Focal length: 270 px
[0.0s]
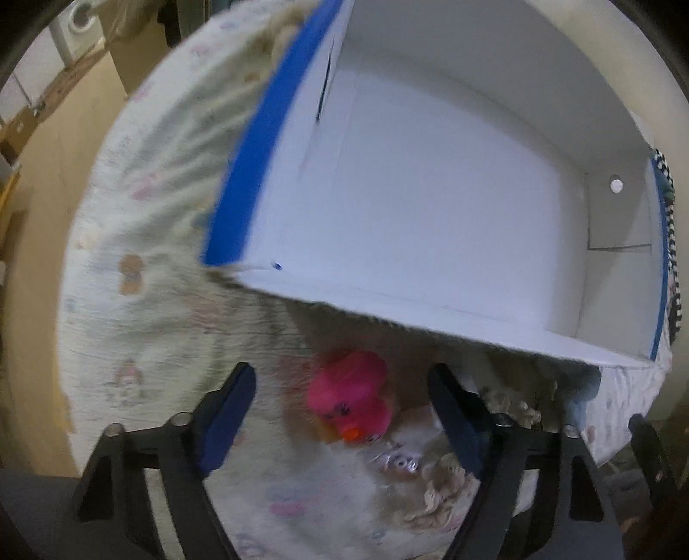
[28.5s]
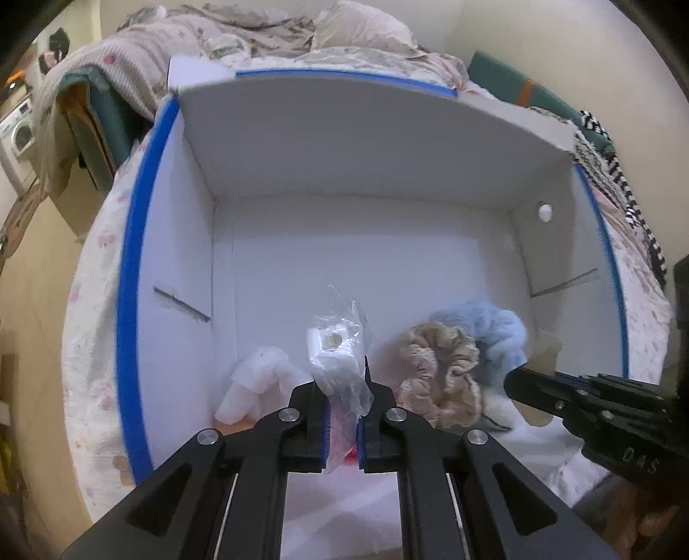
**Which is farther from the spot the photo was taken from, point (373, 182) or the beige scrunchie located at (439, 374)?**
Point (373, 182)

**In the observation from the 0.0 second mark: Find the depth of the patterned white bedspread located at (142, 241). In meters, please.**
0.131 meters

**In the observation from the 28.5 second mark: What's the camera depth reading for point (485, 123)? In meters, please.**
0.144 meters

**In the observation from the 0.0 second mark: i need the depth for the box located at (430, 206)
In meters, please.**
0.168 meters

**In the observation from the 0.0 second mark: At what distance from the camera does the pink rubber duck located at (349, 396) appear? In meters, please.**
0.118 meters

